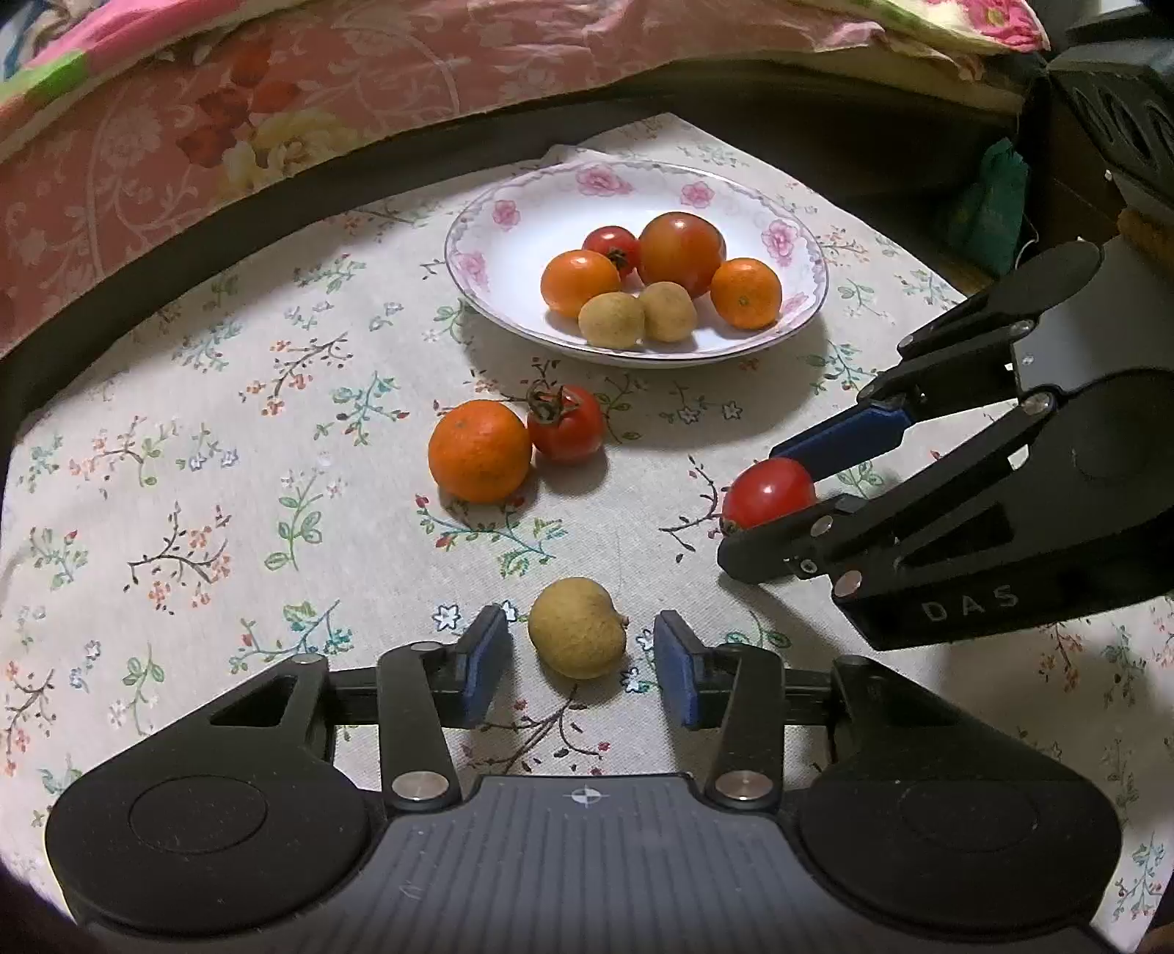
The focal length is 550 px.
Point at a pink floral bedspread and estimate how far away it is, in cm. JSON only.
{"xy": [257, 110], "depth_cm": 21.6}
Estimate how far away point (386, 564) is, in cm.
17.8
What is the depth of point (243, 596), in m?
0.167
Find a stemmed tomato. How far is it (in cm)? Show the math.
Location: (566, 424)
Edges: (566, 384), (566, 464)
Size in the image = 464 − 384 = 80 px
Actual size ≈ 2.7 cm
Distance = focal length × actual size / size in the image = 550 × 2.7 / 80 = 18.6 cm
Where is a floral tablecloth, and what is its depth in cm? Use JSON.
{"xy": [219, 478], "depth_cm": 19.5}
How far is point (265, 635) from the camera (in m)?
0.160
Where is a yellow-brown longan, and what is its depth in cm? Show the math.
Location: (577, 627)
Edges: (547, 585), (606, 675)
Size in the image = √((606 − 547)² + (675 − 585)²) = 108 px
Actual size ≈ 3.0 cm
Distance = focal length × actual size / size in the image = 550 × 3.0 / 108 = 15.3 cm
